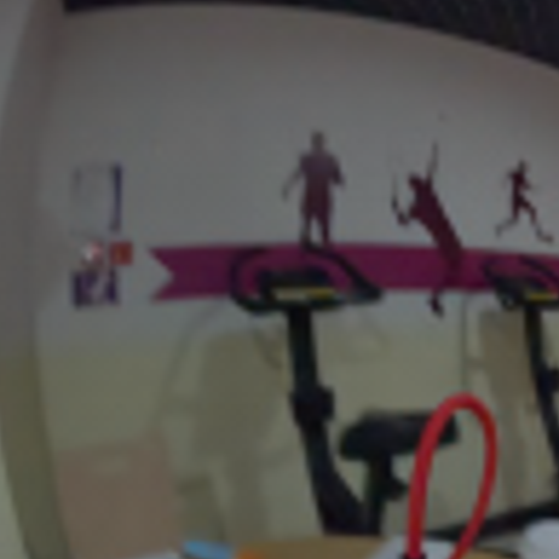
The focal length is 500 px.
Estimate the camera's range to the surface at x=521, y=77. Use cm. around 249.9 cm
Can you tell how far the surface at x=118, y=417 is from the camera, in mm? around 1975 mm
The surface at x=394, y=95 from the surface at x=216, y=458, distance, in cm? around 186.6 cm
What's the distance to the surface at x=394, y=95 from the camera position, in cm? around 232.6 cm
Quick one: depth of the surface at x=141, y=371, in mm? around 2006 mm
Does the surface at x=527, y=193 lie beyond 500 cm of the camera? nope
